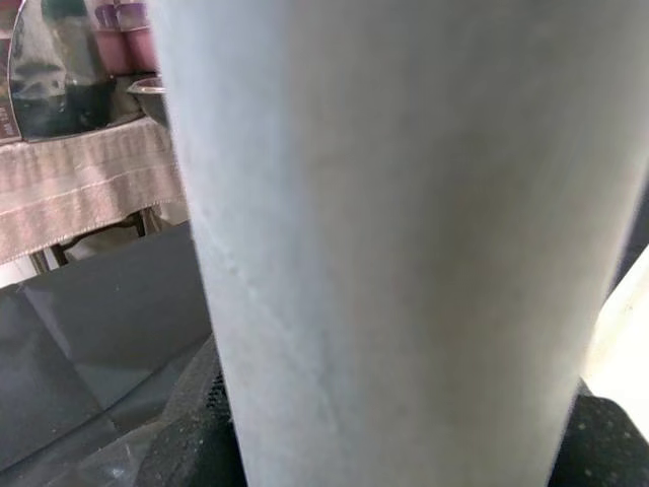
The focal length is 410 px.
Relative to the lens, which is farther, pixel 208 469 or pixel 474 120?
pixel 208 469

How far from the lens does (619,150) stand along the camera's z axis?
0.142 feet

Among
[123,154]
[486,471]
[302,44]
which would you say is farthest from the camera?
[123,154]

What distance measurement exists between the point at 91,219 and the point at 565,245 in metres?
0.909

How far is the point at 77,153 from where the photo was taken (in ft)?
2.529

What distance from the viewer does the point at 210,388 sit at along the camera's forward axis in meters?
0.069

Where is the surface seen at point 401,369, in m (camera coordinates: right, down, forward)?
(0.010, 0.016, 0.051)

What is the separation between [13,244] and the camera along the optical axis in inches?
27.13

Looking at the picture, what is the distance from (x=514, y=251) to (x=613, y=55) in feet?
0.068

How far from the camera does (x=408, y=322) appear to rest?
4.8cm

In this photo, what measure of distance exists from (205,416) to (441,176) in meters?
0.052

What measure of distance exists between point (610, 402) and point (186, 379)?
0.233ft

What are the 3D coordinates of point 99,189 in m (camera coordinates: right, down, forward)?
(-0.448, -0.104, 0.813)

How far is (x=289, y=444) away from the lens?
0.199ft

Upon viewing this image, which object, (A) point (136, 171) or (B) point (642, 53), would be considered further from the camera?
(A) point (136, 171)

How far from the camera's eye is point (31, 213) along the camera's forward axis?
704mm

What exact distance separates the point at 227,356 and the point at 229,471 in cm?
1.9

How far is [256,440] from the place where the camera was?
63mm

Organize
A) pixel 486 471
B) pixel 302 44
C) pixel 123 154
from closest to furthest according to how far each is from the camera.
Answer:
pixel 302 44 < pixel 486 471 < pixel 123 154

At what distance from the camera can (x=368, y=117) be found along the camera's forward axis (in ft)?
0.132

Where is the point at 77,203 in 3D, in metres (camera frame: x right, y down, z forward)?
(-0.467, -0.071, 0.771)

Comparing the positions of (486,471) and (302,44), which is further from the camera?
(486,471)

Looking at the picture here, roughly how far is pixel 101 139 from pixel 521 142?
35.65 inches
